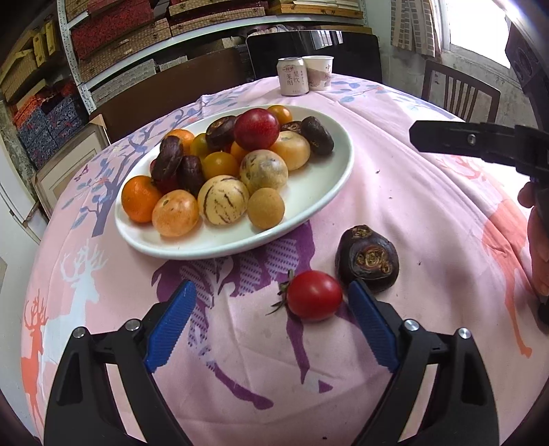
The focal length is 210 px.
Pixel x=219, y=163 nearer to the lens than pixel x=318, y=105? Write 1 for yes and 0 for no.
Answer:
1
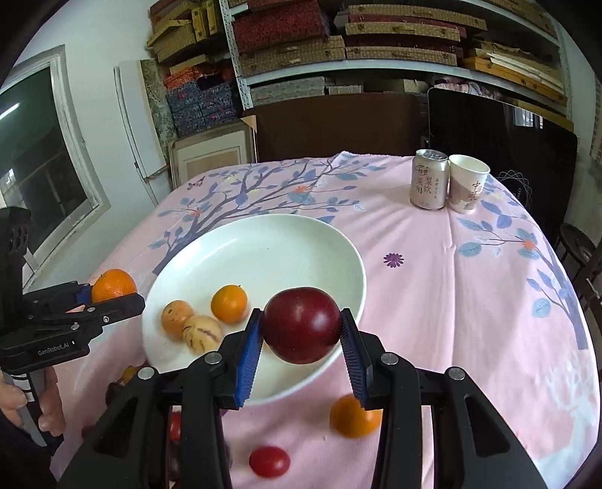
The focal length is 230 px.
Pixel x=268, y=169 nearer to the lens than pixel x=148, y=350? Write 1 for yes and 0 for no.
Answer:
0
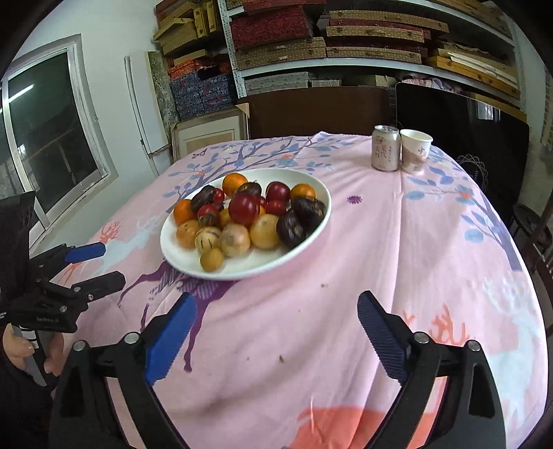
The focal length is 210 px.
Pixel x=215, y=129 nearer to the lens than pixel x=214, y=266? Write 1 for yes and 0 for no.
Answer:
0
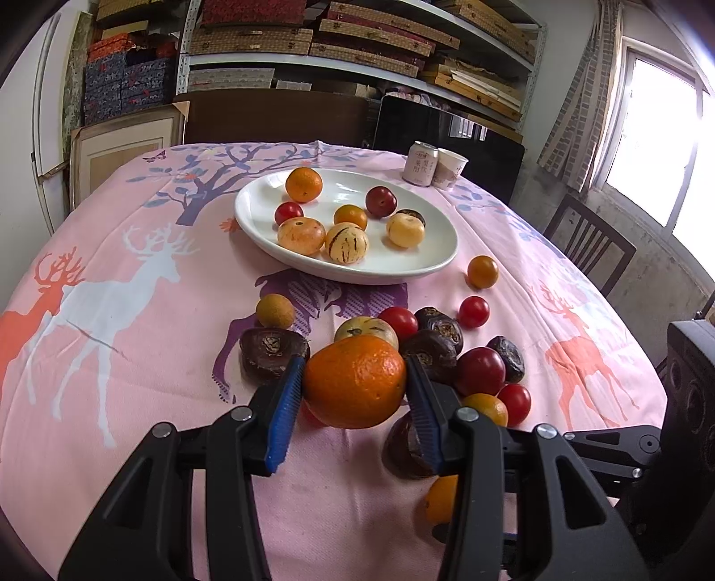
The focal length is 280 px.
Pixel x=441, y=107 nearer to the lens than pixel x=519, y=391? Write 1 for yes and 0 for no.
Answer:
0
